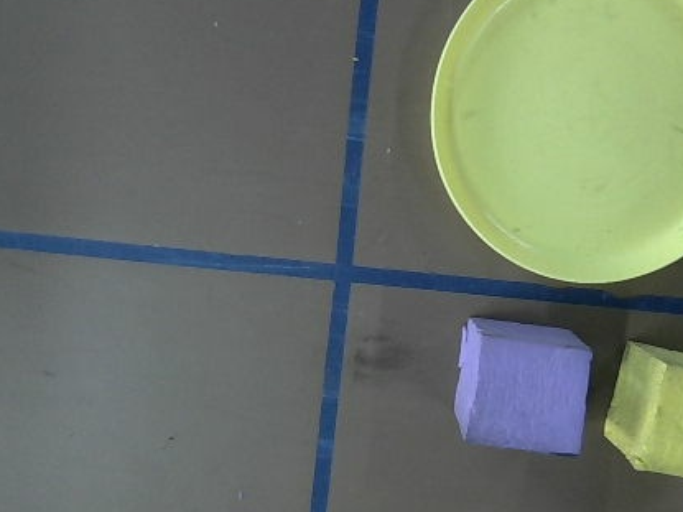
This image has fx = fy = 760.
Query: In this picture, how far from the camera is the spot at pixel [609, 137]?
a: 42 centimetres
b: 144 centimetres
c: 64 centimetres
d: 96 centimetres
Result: a
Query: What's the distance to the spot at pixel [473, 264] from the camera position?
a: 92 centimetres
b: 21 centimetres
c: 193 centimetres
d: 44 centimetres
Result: d
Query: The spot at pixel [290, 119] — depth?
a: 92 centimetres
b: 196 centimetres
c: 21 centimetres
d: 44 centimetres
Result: d
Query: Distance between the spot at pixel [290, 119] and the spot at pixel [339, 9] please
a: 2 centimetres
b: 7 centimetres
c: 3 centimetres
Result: b
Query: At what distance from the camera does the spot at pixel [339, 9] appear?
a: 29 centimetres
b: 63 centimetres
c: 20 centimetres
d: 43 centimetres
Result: d
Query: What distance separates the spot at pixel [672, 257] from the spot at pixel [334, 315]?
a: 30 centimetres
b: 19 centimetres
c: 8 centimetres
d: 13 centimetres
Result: b
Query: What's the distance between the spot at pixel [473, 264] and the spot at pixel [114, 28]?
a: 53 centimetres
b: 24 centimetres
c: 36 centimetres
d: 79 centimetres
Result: b
